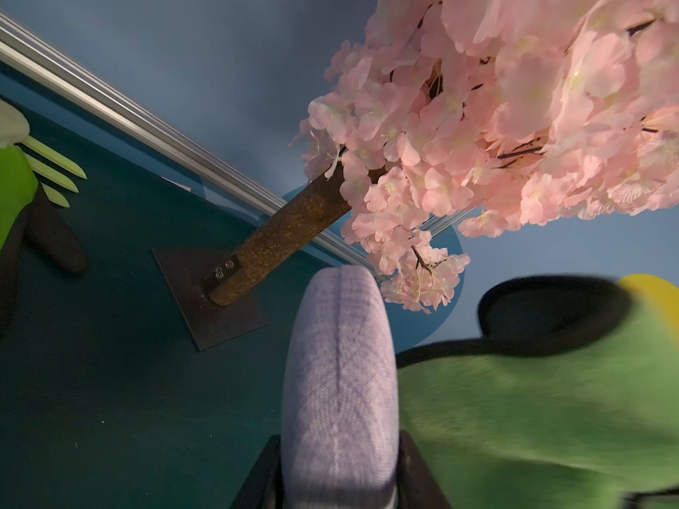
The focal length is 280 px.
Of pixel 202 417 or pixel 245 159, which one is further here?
pixel 245 159

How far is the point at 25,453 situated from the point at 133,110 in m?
0.34

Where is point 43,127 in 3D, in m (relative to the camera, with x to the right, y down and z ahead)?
(-0.346, -0.138, 0.343)

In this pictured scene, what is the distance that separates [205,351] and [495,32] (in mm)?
378

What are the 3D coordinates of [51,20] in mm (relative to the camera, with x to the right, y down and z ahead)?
(-297, -226, 311)

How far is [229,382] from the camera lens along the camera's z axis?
34.8 cm

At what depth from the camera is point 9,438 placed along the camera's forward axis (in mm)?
191

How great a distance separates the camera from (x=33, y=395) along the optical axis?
8.34 inches

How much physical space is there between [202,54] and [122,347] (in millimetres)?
332

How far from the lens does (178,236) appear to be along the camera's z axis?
1.348ft

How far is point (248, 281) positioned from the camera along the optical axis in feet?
1.23

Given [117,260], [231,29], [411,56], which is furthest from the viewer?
[231,29]

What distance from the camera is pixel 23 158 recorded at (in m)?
0.28

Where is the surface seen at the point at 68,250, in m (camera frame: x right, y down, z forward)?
(-0.264, -0.004, 0.276)

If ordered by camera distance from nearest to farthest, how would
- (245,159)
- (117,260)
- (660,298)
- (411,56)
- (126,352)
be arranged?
(411,56) → (126,352) → (117,260) → (245,159) → (660,298)

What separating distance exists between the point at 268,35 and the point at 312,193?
0.21 metres

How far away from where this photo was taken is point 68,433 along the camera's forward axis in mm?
214

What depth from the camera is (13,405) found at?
0.660 feet

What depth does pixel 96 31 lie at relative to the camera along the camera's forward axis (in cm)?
32.7

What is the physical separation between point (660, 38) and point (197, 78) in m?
0.43

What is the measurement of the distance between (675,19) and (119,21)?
1.494 ft

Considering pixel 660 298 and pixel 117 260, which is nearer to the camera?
pixel 117 260

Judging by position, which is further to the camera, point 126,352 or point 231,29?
point 231,29
